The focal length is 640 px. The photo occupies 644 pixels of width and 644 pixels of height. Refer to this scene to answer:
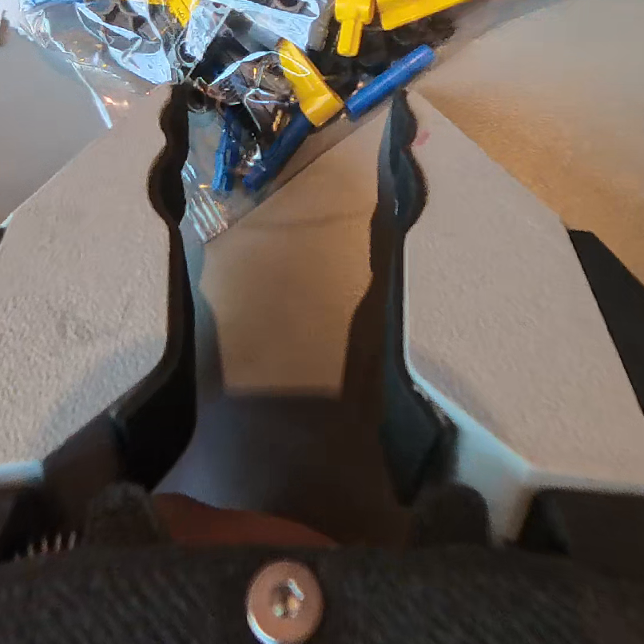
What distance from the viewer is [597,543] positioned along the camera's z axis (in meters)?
0.066

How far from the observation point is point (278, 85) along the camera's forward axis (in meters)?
0.137

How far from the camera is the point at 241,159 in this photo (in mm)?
142

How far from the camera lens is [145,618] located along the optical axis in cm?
5.6

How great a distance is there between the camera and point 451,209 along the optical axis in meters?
0.096

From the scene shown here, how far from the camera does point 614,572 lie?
0.064 m
